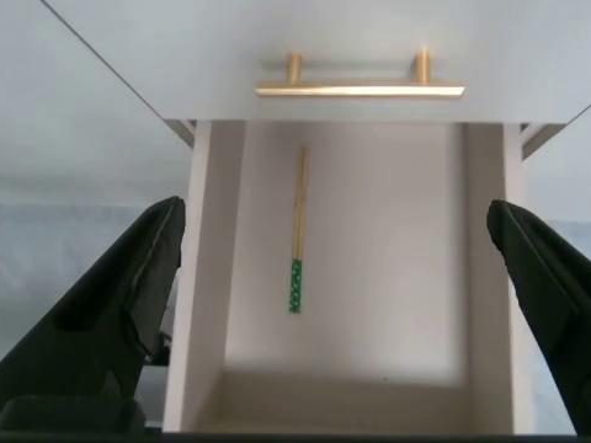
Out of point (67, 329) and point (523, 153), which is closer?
point (67, 329)

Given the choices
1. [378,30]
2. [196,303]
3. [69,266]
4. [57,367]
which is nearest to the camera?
[57,367]

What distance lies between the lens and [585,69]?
296 mm

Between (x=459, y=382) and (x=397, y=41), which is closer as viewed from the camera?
(x=397, y=41)

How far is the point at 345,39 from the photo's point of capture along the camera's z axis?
272 millimetres

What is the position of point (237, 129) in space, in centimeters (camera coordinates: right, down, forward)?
(-7.7, -12.1, 53.7)

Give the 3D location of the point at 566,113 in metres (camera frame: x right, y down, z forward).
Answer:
(0.255, -0.101, 0.367)

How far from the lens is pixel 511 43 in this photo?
26.8 cm

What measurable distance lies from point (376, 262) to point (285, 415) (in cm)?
23.4

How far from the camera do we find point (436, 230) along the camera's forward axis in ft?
1.746

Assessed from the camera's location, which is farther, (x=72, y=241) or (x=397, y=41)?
(x=72, y=241)

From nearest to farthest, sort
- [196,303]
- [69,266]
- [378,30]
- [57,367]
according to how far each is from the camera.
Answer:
[57,367], [378,30], [196,303], [69,266]

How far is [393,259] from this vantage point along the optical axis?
53.5 cm

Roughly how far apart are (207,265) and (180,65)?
0.724 feet

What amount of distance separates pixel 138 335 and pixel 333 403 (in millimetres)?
489

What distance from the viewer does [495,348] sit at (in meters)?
0.422

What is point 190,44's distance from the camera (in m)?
0.284

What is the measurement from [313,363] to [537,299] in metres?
0.469

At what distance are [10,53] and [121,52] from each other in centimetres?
8.4

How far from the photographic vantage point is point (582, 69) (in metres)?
0.296

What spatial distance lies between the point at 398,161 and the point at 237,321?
12.22 inches

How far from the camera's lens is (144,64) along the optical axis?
312 millimetres

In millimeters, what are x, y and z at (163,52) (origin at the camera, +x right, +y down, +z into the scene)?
(-96, -124, 296)
